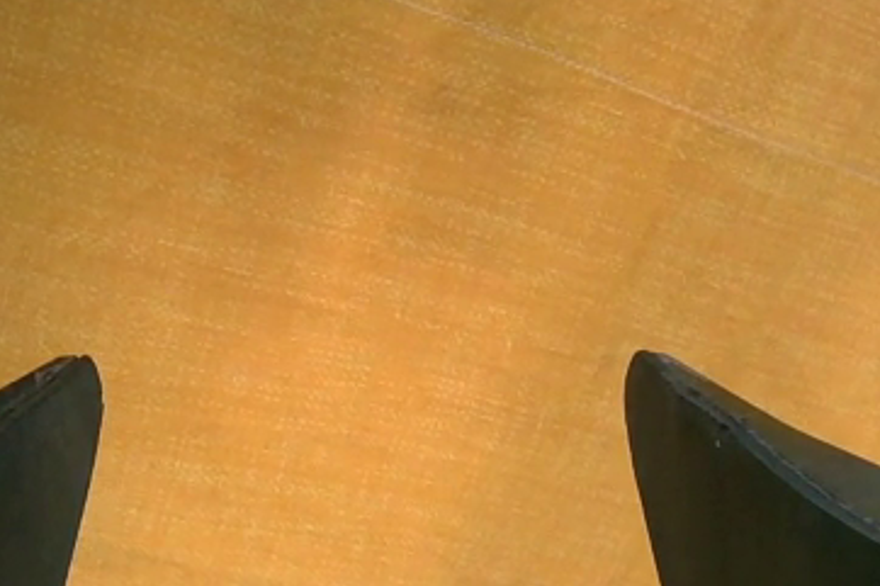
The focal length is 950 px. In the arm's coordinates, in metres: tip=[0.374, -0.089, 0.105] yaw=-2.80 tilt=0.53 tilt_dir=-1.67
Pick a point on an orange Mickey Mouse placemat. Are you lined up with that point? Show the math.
Orange Mickey Mouse placemat: at (185, 30)
Spot straight below the gripper: (275, 206)
Offset right in the picture ~ -0.018 m
Offset up in the picture ~ 0.041 m
Picture right, in the arm's axes = (cos(yaw), sin(yaw)) = (cos(-2.80), sin(-2.80)) = (-0.942, -0.335)
Picture up, in the arm's axes = (-sin(yaw), cos(yaw)) = (0.335, -0.942)
Move = offset right * picture right + offset up * picture up = -0.018 * (-0.942, -0.335) + 0.041 * (0.335, -0.942) = (0.031, -0.033) m
New position = tip + move = (0.374, -0.089) + (0.031, -0.033) = (0.405, -0.122) m
Length of the move = sqrt(0.031**2 + (-0.033)**2) = 0.045 m
Lined up (within 0.02 m)? 0.045 >= 0.02, so no
